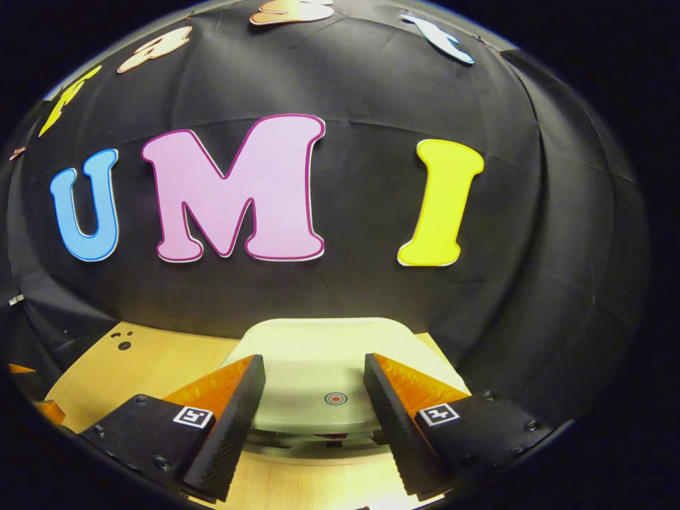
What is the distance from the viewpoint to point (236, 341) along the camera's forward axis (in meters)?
0.554

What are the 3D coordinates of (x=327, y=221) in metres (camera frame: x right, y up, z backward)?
(-0.021, 0.066, -0.392)

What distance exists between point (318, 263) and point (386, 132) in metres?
0.300

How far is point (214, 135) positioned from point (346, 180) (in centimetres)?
24.2

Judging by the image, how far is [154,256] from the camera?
366 mm

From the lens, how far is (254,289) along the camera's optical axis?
1.459 feet

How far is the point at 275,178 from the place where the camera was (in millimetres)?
341

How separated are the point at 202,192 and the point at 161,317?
447 mm

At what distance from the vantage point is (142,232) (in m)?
0.333

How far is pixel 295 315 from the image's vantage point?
0.499 m

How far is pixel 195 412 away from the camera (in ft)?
0.176

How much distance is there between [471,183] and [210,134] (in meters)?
0.495

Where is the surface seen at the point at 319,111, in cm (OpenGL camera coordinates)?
(-2.4, 26.5, -30.0)

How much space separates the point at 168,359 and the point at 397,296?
0.631 metres

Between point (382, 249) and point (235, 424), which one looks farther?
point (382, 249)

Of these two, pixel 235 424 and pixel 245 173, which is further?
pixel 245 173

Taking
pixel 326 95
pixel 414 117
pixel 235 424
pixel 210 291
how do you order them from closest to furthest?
pixel 235 424 → pixel 326 95 → pixel 414 117 → pixel 210 291

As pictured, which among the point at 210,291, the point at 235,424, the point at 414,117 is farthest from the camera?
the point at 210,291

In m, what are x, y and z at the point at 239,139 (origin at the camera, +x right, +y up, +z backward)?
(-0.155, 0.217, -0.301)

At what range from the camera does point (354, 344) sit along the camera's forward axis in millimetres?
218

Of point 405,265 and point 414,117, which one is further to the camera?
point 405,265

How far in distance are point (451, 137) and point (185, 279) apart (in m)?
0.639

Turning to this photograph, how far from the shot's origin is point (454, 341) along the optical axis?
62.1 centimetres
